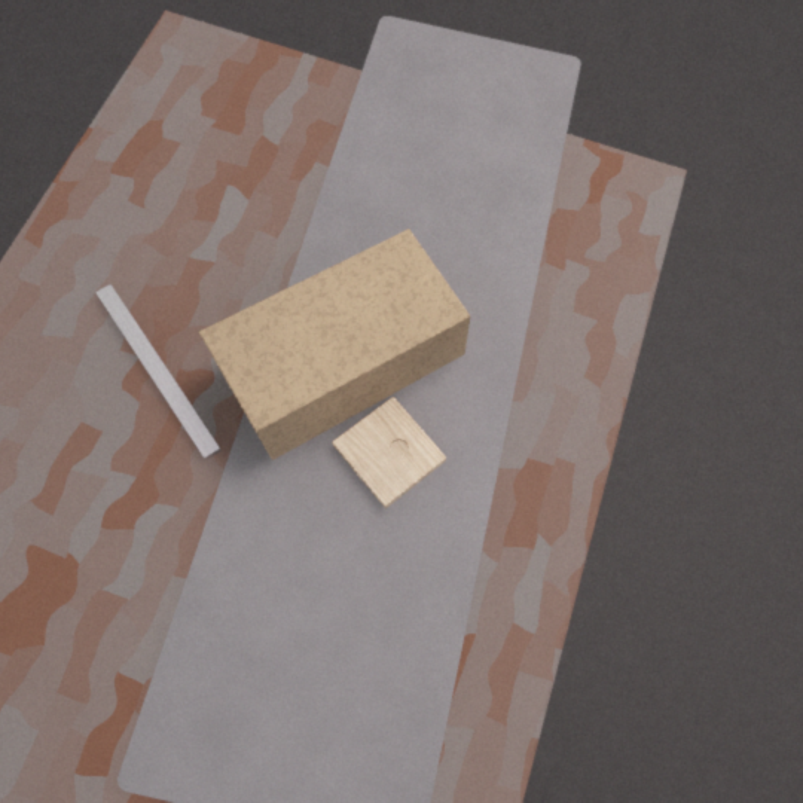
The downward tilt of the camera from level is 68 deg.
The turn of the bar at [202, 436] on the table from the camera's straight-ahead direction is 33 deg.
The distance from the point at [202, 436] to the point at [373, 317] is 6 inches.
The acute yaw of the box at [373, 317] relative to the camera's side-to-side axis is 31 deg.
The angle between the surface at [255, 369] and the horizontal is 0 deg.
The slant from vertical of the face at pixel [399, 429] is 90 deg.
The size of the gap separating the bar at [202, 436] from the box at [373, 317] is 1 inch.
